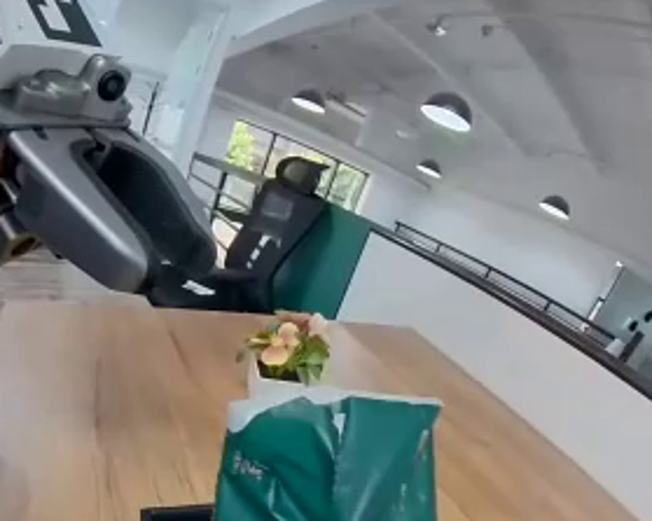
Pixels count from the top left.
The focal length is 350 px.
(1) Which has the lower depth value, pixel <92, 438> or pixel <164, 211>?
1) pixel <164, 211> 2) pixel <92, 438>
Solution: 1
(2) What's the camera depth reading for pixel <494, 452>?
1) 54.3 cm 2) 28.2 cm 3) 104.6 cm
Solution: 1
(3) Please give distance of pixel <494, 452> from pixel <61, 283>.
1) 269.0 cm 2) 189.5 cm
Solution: 1
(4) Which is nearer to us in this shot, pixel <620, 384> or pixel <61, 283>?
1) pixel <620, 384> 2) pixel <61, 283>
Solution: 1
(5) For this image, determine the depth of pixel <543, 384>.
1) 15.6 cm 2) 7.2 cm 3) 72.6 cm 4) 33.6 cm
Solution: 3
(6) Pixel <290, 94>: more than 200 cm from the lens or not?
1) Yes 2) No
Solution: 1
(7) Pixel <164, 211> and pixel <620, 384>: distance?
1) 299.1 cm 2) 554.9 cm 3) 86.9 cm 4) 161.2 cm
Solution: 3
